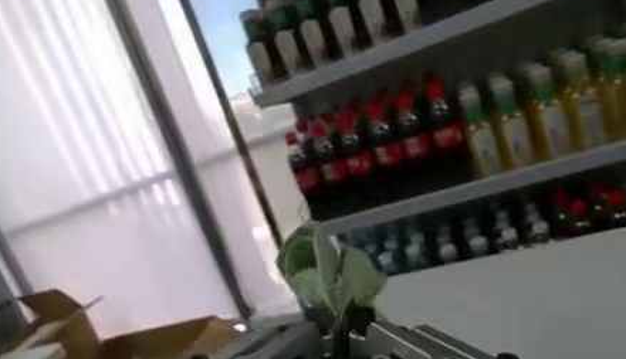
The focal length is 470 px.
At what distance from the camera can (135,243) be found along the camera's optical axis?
7.342 ft

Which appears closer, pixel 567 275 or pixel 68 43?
pixel 567 275

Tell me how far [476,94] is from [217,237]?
4.500 feet

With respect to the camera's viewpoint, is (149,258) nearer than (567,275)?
No

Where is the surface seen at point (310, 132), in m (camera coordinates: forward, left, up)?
(1.209, 0.008, 0.119)

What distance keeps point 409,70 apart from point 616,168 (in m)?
0.592

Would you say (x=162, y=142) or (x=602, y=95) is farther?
(x=162, y=142)

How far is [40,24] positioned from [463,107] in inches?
72.84

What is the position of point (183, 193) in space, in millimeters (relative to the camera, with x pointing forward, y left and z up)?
(2054, 570, -64)

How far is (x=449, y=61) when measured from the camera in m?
1.316

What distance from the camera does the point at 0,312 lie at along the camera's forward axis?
8.043 ft

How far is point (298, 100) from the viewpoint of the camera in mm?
1483

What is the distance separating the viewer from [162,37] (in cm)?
187.0

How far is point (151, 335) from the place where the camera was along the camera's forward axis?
227.3 cm

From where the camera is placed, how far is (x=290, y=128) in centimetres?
173.8

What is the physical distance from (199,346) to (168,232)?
56.4cm

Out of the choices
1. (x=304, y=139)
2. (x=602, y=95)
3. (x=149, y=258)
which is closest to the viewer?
(x=602, y=95)

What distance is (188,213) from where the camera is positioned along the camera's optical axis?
6.958ft

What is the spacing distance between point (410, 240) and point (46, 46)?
1784 mm

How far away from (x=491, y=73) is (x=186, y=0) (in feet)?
2.471

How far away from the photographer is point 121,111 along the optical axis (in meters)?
2.043

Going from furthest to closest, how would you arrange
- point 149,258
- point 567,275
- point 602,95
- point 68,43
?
point 149,258 → point 68,43 → point 602,95 → point 567,275

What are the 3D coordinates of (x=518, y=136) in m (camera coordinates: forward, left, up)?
(1.027, -0.453, 0.093)
